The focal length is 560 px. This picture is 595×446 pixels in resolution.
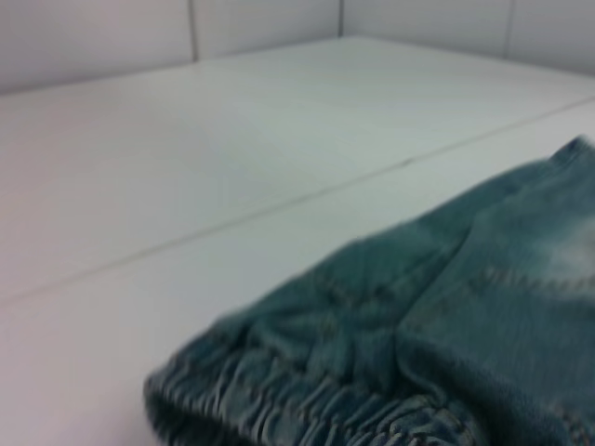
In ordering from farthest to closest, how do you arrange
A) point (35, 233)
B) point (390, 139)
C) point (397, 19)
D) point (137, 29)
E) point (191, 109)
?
point (397, 19) → point (137, 29) → point (191, 109) → point (390, 139) → point (35, 233)

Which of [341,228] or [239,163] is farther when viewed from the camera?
[239,163]

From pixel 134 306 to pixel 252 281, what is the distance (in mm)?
81

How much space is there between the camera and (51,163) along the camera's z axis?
607 mm

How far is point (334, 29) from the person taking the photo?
1258 mm

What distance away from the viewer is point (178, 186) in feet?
1.799

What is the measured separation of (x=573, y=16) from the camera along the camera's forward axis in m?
0.921

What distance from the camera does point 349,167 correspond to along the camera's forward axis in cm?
58.4

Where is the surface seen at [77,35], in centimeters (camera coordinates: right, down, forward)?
(-33.5, -29.9, 89.8)

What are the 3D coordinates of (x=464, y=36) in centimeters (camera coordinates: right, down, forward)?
(32.7, -35.9, 108.1)

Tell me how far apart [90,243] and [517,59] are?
85.5 cm

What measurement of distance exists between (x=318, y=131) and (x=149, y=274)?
0.345m

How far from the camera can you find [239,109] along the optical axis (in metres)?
0.780

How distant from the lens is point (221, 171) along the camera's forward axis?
0.581 meters

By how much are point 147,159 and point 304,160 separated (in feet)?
0.557

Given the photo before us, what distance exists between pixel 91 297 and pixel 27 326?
1.70 inches

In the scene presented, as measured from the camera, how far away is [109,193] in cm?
53.5

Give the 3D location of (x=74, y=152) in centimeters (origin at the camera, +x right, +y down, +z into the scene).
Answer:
(-24.0, -8.1, 63.3)

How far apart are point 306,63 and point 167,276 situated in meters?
0.716

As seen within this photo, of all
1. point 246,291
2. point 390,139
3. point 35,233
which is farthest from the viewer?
point 390,139

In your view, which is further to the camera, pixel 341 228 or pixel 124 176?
pixel 124 176

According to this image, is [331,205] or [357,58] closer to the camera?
[331,205]

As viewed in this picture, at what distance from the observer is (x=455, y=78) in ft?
2.989
